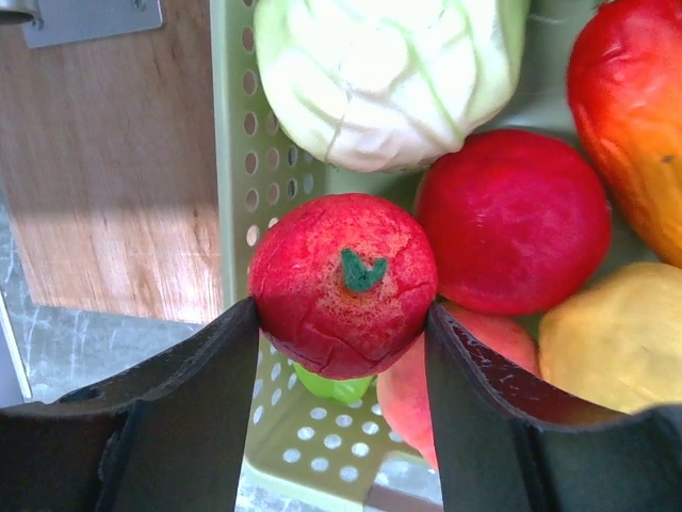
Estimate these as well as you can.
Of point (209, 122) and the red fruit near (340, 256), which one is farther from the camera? Point (209, 122)
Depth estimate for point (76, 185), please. 30.3 cm
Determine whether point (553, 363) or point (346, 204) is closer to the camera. Point (346, 204)
